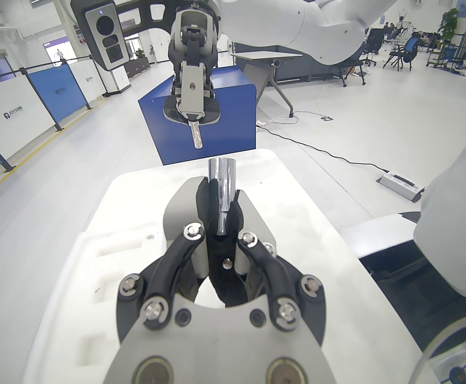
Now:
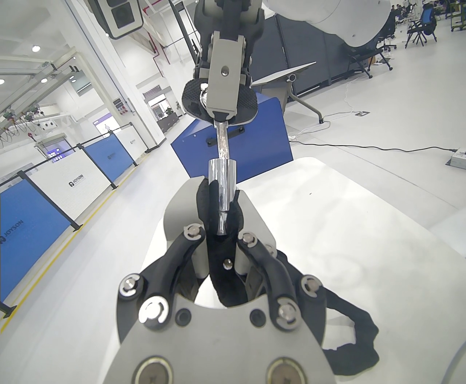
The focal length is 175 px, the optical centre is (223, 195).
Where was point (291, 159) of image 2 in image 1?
[254, 147]
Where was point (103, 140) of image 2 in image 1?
[52, 70]
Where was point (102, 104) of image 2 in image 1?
[59, 24]
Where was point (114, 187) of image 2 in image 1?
[59, 128]
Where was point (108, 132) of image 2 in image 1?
[60, 61]
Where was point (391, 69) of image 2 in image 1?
[364, 84]
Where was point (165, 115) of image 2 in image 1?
[134, 56]
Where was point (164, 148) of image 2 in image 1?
[126, 97]
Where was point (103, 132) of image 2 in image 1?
[54, 59]
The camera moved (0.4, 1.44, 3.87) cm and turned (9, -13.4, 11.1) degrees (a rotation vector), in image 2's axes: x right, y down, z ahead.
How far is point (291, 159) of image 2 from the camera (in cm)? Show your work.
Same point in image 1: (254, 147)
Lens distortion: small
With the camera's turn undone = (254, 147) rotated by (-9, 13.4, -11.1) degrees = (289, 164)
Shift in y = 164 - 159 = 5 px, too small to triangulate
Estimated depth ≈ 65.5 cm
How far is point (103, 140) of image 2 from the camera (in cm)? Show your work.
Same point in image 1: (52, 70)
Lens distortion: too large to triangulate
Estimated depth ≈ 426.2 cm
